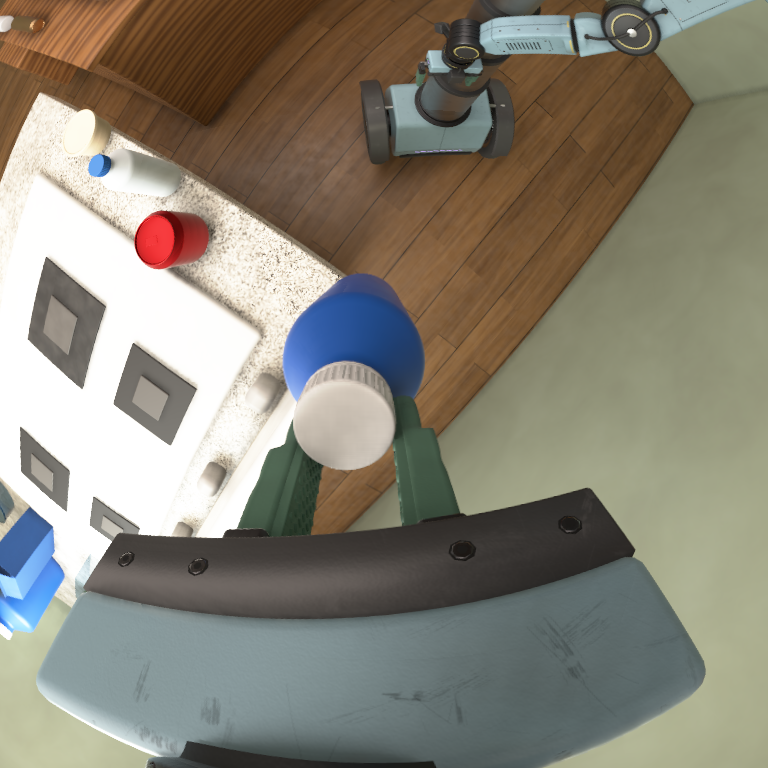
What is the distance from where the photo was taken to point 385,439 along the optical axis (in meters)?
0.114

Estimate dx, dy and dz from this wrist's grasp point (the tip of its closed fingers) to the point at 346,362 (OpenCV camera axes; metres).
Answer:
(-0.001, -0.024, -0.029)

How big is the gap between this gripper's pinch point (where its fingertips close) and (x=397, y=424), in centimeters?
3.1

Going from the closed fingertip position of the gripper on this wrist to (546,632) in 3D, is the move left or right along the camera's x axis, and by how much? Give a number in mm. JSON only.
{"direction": "right", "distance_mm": 34}

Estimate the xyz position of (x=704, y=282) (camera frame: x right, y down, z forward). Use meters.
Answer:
(1.083, -0.343, 0.799)

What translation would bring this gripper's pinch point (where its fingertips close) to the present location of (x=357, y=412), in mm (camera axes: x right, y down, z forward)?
(4, -8, -41)

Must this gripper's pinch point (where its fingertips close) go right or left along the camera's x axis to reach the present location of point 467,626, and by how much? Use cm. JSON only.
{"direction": "right", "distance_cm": 2.4}

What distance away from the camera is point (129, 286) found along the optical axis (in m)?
0.564

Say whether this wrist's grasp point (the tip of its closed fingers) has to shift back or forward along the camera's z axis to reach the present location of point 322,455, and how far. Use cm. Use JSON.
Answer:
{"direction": "back", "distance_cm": 3.6}

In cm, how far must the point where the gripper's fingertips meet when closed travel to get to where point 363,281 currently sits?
10.7

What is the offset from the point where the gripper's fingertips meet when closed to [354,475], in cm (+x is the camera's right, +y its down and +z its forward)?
(-15.3, 49.3, 175.8)

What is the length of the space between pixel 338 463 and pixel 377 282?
15.6 cm

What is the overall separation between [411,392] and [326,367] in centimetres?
5.6

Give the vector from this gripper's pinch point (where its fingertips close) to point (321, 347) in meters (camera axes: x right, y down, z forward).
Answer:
(-0.014, -0.032, -0.008)

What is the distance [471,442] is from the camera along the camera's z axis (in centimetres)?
155.5

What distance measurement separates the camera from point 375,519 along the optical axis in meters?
1.868

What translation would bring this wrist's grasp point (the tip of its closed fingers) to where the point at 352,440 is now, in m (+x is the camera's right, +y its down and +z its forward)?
(0.002, 0.002, -0.037)

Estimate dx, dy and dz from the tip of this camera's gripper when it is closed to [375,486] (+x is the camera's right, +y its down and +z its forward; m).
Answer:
(-0.037, 0.569, 1.796)

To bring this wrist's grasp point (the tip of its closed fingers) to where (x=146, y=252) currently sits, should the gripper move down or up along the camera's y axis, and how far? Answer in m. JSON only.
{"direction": "up", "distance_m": 0.230}

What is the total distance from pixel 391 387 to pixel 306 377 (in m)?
0.036
